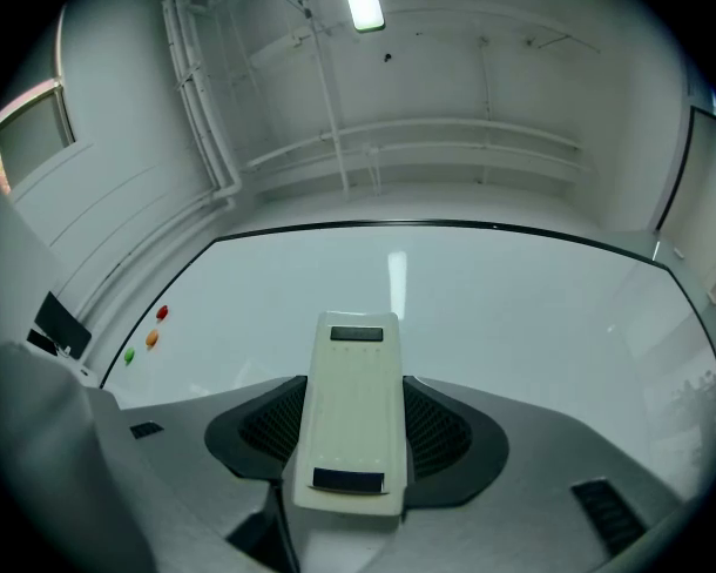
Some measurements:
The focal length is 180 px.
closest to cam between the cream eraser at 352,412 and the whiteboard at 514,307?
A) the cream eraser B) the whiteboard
A) the cream eraser
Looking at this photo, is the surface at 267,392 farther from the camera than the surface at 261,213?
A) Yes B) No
B) No
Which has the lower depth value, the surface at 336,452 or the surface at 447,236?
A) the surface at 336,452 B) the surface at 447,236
A) the surface at 336,452
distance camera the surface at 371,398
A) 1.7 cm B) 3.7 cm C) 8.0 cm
C) 8.0 cm
